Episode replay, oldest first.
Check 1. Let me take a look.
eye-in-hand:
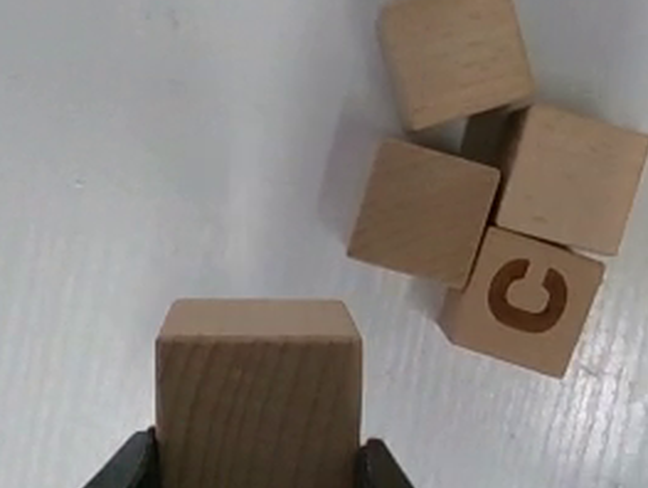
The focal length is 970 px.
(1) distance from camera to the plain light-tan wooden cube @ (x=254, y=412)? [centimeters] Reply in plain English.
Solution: Somewhere near 14.1 cm.
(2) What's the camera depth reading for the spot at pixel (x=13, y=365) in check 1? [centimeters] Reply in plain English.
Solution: Roughly 26.6 cm.
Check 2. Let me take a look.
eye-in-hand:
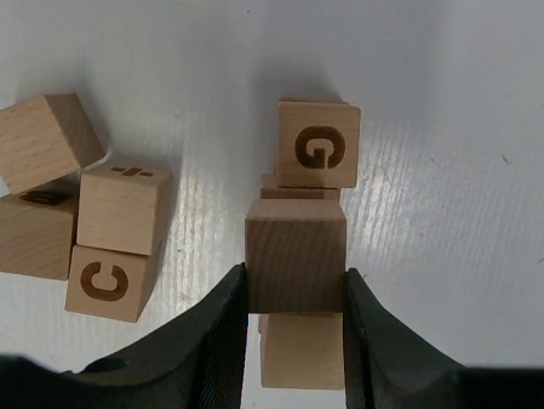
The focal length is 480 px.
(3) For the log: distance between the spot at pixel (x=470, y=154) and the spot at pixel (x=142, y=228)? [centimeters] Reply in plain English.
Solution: I'd say 15.1 cm.
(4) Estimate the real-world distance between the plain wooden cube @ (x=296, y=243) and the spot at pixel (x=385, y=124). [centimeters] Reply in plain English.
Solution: Close to 9.3 cm.
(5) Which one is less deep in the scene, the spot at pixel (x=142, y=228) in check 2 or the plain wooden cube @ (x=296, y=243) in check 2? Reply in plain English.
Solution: The plain wooden cube @ (x=296, y=243) in check 2 is the nearer one.
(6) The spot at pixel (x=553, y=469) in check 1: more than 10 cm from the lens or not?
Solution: Yes.
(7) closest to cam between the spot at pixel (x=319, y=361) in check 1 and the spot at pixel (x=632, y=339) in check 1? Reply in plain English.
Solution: The spot at pixel (x=319, y=361) in check 1, by the look of it.
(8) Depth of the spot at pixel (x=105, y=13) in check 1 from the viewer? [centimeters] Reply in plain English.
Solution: Somewhere near 25.9 cm.
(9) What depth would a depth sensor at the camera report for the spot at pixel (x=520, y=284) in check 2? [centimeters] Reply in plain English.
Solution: It's 23.4 cm away.
